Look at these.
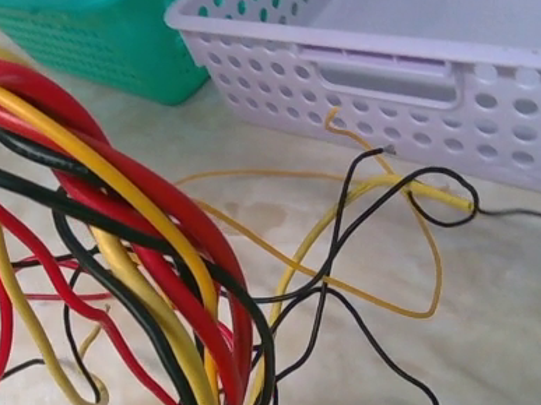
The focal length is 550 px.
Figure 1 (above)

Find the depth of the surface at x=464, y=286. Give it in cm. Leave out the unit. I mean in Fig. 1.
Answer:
23.9
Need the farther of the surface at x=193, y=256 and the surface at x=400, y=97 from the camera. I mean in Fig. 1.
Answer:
surface at x=400, y=97
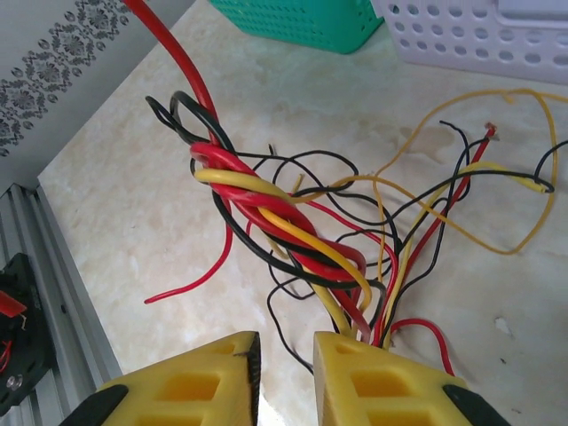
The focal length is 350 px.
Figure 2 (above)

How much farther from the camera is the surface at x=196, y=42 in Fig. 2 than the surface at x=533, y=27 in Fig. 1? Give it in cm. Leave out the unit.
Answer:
16.7
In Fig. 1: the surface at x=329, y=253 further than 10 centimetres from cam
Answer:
Yes.
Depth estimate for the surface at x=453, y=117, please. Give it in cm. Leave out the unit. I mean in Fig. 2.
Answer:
24.0
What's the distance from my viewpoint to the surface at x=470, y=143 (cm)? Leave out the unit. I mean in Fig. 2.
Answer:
22.5
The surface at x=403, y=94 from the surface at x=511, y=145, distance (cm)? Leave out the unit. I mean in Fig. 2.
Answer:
9.1
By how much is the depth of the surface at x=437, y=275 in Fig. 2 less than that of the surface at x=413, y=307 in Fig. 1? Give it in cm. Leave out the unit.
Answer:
4.2
